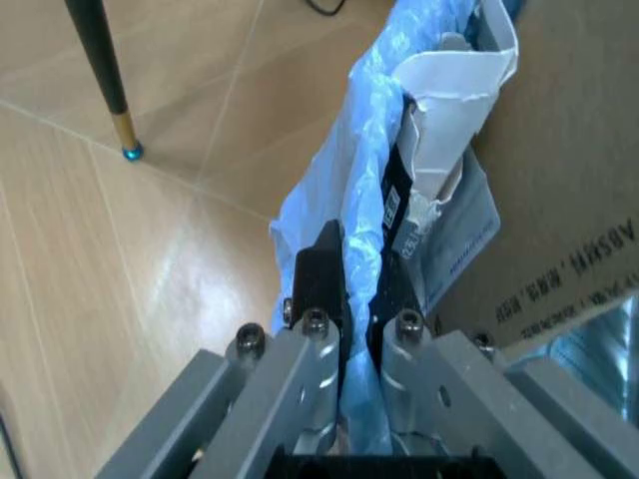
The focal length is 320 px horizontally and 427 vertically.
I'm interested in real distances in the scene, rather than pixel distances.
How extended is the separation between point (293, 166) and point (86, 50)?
35.0 centimetres

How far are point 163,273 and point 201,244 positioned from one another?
0.241 ft

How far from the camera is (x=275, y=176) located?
0.640m

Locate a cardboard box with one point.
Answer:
(569, 199)

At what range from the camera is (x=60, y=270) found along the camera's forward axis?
21.14 inches

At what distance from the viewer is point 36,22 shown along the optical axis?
62.8 cm

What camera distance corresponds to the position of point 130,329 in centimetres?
53.5

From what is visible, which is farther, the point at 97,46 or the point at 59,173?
the point at 59,173

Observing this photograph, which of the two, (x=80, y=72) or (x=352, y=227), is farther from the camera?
(x=80, y=72)

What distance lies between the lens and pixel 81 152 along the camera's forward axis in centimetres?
58.7

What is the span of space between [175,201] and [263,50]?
307mm

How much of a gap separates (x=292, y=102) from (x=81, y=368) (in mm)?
519

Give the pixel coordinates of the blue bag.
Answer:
[344,214]

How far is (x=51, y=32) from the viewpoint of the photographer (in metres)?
0.628

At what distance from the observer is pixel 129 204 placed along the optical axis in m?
0.581

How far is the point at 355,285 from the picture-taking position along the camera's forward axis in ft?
0.328

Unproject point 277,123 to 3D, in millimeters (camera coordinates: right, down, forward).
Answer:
(-84, -179, 664)

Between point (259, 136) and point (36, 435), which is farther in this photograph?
point (259, 136)

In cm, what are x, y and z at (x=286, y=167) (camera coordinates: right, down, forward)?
(-6.4, -10.9, 64.7)
